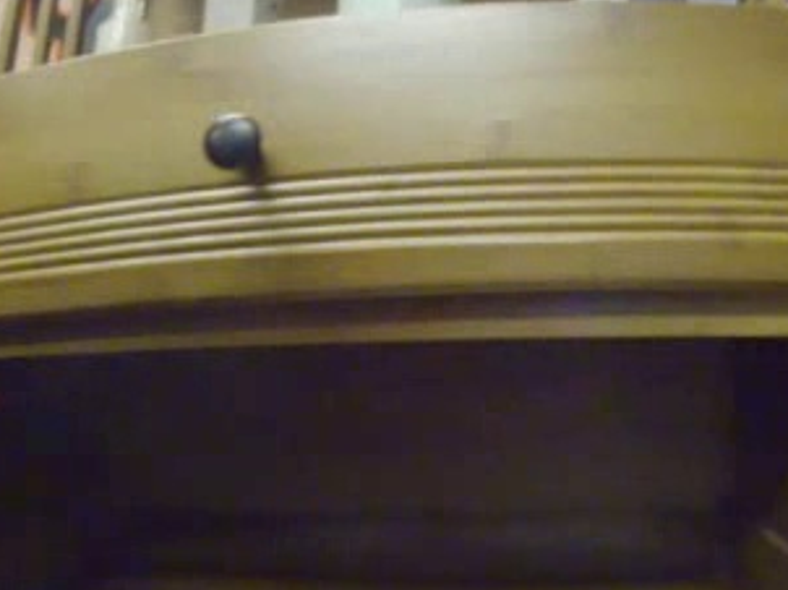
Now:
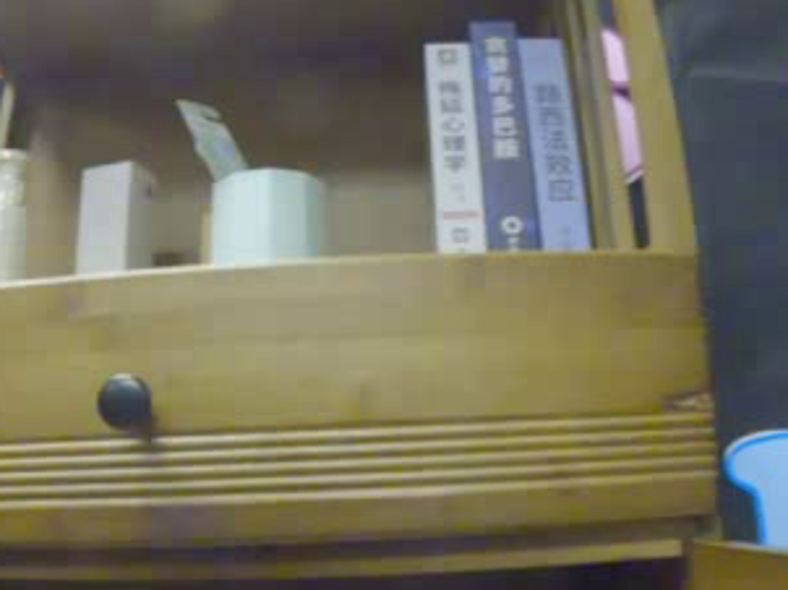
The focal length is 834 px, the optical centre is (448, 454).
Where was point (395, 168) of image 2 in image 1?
out of view
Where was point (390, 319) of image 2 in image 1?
[526, 60]
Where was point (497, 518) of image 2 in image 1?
[651, 269]
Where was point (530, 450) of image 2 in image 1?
[689, 197]
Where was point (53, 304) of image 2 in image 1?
[160, 62]
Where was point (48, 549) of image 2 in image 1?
[144, 315]
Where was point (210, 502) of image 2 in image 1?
[326, 249]
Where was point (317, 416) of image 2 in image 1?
[447, 157]
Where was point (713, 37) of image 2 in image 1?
out of view
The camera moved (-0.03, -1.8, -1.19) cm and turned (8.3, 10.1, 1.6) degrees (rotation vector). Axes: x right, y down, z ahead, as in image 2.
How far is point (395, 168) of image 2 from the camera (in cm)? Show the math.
Match in image 1: out of view, so can't triangulate
Depth by eye ≈ 20.8 cm
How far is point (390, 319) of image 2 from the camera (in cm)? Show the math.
Match in image 1: (526, 60)
Lens distortion: too large to triangulate
Depth by eye ≈ 10.1 cm
